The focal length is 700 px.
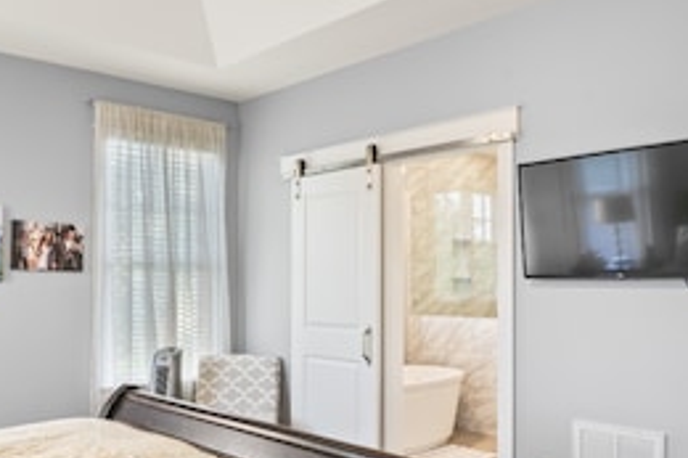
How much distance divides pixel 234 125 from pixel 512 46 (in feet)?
7.66

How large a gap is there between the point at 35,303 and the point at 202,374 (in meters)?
1.23

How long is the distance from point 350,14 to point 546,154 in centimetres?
122

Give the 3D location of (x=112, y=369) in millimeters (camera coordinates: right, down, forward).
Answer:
(-1545, 937, 4455)

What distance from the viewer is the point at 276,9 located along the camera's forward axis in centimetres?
394

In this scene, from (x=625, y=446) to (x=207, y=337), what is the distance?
2916mm

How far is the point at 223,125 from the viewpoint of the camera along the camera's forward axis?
525 cm

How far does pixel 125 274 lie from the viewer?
4.56 meters

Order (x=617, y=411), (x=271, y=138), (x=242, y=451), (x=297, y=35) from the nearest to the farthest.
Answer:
(x=242, y=451) < (x=617, y=411) < (x=297, y=35) < (x=271, y=138)

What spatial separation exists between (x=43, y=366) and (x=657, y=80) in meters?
3.69

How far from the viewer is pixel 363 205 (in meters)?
4.43

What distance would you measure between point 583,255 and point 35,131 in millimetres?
3241

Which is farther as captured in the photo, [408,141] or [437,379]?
[437,379]

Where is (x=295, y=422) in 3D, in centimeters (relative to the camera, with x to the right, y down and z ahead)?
(-36, 137, 478)

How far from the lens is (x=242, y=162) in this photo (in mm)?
5345

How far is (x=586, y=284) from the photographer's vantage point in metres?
3.44

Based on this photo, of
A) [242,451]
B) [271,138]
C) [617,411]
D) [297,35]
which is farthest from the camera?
[271,138]

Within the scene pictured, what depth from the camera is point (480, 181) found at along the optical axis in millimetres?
6475

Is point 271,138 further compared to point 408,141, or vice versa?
point 271,138

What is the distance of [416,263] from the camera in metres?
6.55

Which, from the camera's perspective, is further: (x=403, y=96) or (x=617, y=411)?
(x=403, y=96)

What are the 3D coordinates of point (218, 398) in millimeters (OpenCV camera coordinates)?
(-897, 1197, 4745)

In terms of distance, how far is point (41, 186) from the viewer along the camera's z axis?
13.9ft
